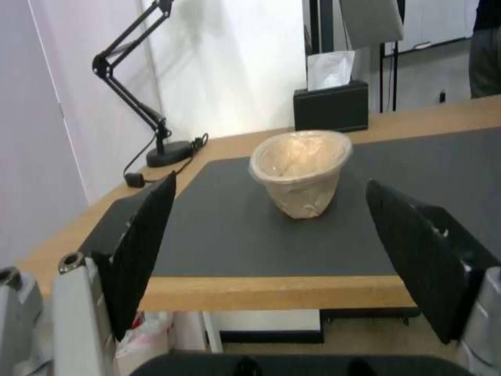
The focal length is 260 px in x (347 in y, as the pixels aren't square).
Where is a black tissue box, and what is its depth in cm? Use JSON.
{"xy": [338, 108], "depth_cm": 68.6}
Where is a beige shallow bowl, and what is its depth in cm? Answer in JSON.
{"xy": [298, 165], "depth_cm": 45.5}
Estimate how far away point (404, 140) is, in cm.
56.5
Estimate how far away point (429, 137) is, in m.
0.56
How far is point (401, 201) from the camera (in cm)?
10.1
